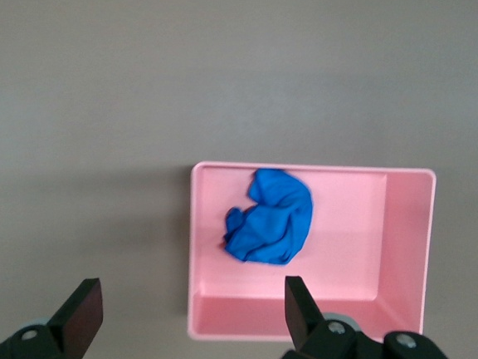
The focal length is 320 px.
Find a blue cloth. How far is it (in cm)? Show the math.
Position in the image: (268, 233)
Edge pixels: (244, 260), (297, 180)
Size in the image = √((297 - 244)² + (260 - 180)²) = 96 px
Real size ≈ 14.6 cm
Distance from the camera = focal length · real size / size in the image = 320 · 14.6 / 96 = 48.7 cm
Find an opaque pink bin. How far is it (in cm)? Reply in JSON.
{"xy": [360, 263], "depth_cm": 53.4}
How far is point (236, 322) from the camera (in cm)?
47.1
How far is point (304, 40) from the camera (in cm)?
50.1
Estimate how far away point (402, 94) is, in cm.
51.0
